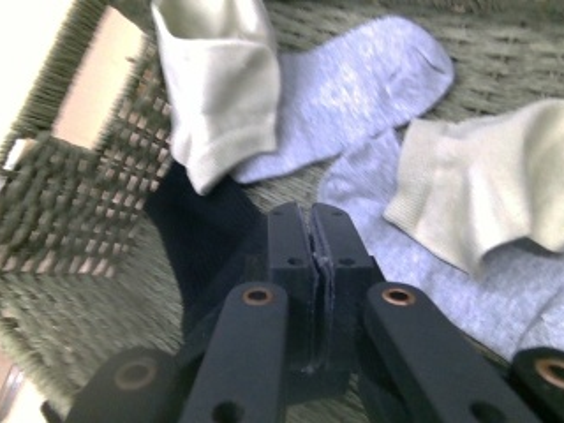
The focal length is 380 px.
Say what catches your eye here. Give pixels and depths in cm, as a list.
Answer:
- black sock [201,235]: 25.2 cm

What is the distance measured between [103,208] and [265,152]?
0.115 meters

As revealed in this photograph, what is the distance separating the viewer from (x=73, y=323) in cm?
19.2

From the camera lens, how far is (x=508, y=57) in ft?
0.665

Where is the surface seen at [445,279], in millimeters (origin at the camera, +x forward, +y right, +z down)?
(190, 80, 33)

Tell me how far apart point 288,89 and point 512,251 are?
0.515 ft

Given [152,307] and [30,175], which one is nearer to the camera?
[30,175]

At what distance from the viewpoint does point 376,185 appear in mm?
209

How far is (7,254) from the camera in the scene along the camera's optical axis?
21.0 cm

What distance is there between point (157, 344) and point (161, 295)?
5.2 centimetres

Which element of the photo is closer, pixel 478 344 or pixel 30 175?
pixel 478 344

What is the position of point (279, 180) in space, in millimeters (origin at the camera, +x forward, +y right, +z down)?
(244, -2, -20)

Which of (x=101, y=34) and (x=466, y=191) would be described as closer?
(x=466, y=191)

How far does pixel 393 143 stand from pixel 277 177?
0.074 metres

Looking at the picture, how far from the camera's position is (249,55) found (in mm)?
210

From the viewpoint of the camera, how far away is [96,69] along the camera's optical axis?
219mm

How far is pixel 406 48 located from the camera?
8.31 inches

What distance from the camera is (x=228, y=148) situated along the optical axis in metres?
0.227
